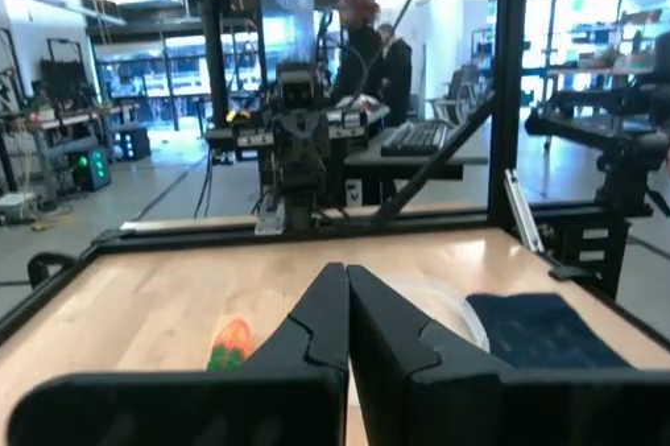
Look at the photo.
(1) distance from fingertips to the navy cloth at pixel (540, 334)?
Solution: Around 41.6 cm.
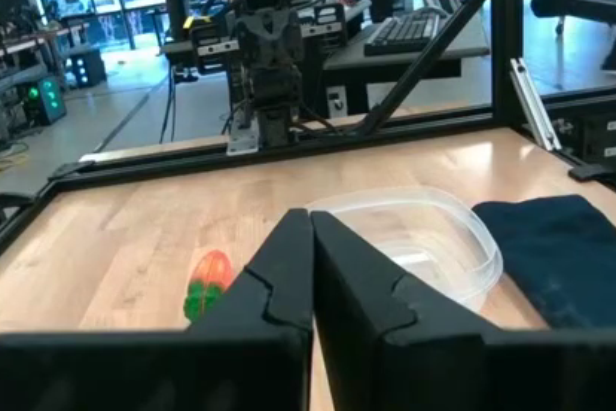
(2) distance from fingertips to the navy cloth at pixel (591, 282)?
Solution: Around 37.1 cm.
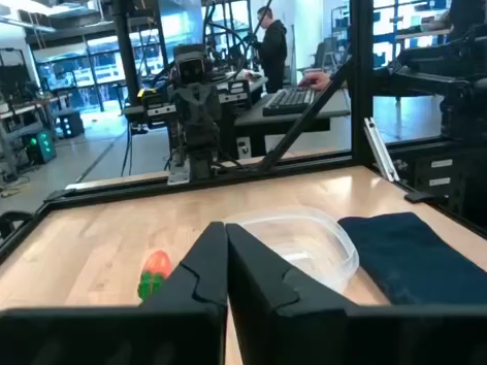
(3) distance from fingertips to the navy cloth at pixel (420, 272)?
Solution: Around 37.1 cm.
